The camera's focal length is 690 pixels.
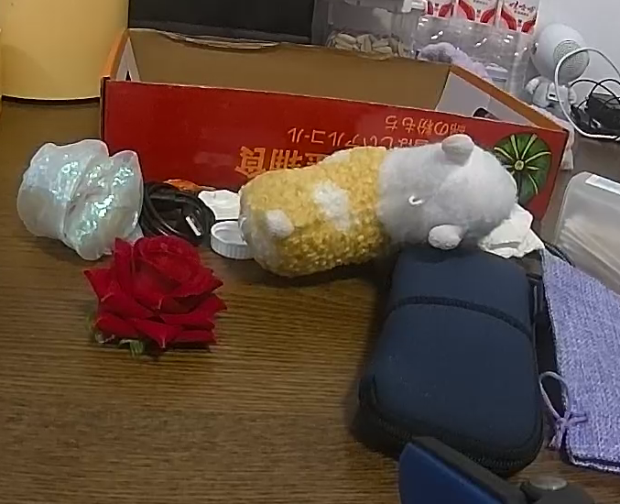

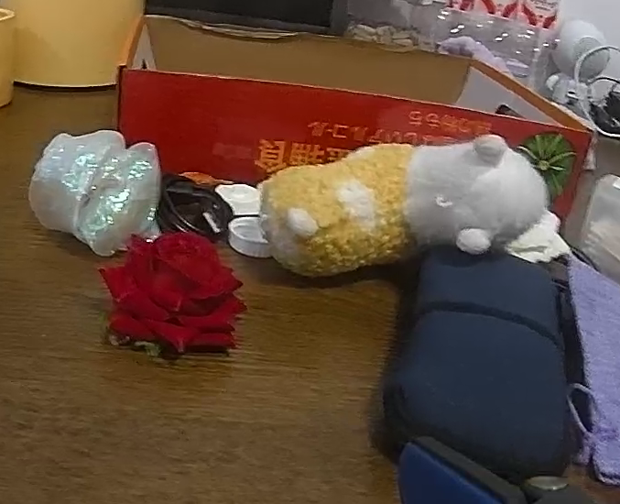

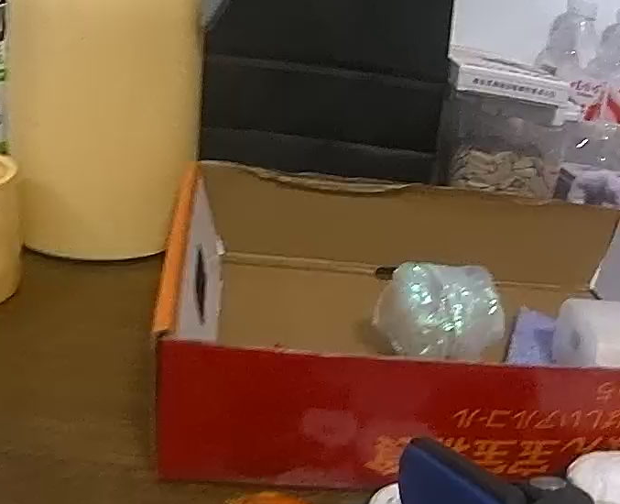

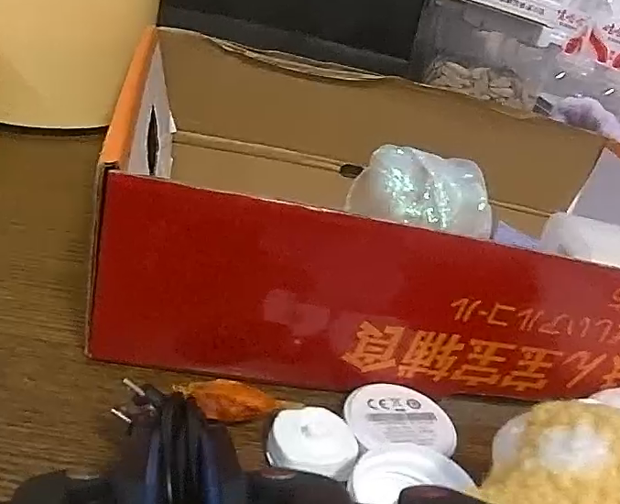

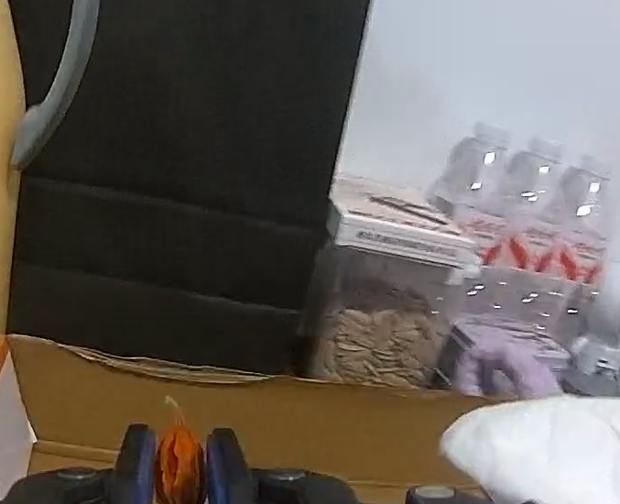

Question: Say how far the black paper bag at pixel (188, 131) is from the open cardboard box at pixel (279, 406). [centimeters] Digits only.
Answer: 19.7

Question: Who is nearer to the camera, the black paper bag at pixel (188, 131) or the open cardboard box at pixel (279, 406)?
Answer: open cardboard box

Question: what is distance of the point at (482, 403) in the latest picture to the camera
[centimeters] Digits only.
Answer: 41.2

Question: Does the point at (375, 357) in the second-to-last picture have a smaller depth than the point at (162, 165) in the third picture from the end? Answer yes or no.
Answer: yes

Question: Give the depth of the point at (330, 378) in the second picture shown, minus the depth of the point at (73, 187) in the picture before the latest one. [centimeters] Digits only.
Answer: -6.0

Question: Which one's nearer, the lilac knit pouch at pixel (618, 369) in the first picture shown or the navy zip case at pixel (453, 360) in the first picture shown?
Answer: navy zip case

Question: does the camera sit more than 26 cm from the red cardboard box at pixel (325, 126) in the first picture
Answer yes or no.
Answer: yes

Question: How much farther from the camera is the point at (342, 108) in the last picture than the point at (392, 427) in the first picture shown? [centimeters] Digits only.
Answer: 22.7

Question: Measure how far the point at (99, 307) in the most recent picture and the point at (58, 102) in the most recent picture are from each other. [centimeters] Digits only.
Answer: 20.2

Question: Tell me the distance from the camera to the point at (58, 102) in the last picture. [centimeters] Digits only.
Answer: 30.6

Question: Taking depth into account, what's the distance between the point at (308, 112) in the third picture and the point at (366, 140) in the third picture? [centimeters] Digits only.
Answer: 5.5

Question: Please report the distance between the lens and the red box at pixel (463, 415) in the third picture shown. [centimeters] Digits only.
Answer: 26.7

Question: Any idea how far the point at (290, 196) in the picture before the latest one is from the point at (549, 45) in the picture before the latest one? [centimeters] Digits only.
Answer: 29.1

